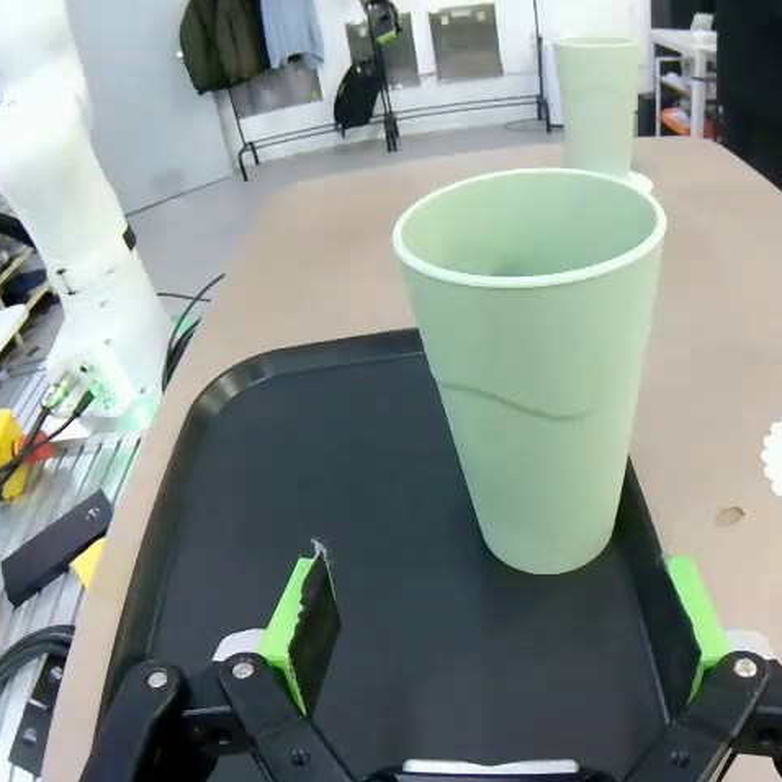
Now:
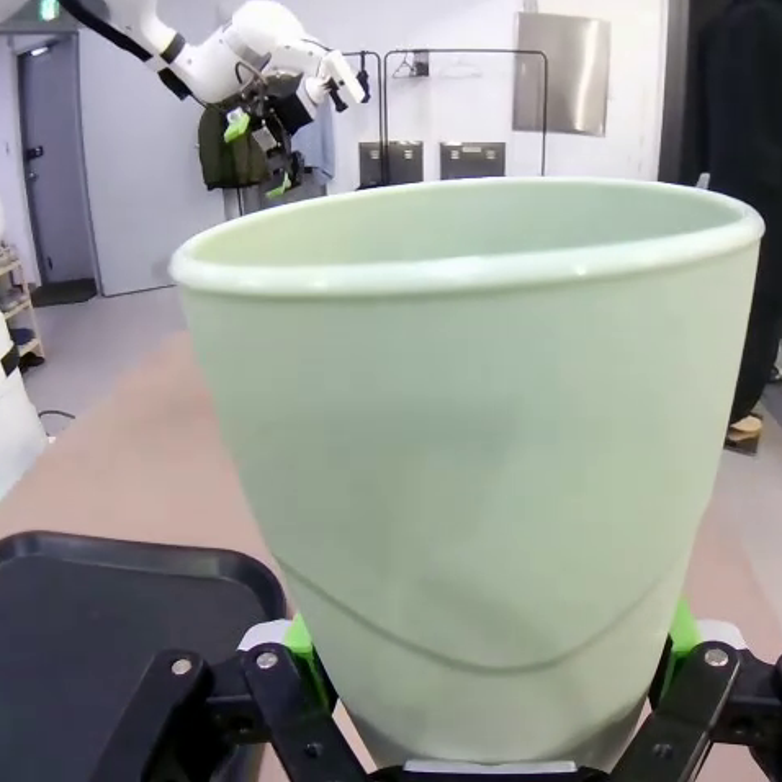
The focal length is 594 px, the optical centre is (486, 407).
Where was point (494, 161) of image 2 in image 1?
[485, 23]
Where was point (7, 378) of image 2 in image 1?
[130, 254]
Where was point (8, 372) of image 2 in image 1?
[130, 248]
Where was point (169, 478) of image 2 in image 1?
[379, 286]
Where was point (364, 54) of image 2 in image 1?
out of view
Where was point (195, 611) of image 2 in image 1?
hidden
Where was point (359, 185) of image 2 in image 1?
[352, 63]
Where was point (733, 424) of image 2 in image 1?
hidden
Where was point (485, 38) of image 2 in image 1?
out of view
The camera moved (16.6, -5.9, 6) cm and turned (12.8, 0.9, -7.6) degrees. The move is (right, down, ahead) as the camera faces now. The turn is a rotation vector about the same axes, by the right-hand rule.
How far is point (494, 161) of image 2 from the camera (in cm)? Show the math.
In image 1: (485, 23)
Lens distortion: too large to triangulate
Estimated depth ~ 359.0 cm
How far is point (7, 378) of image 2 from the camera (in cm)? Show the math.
In image 1: (130, 254)
Lens distortion: too large to triangulate
Estimated depth ~ 52.5 cm
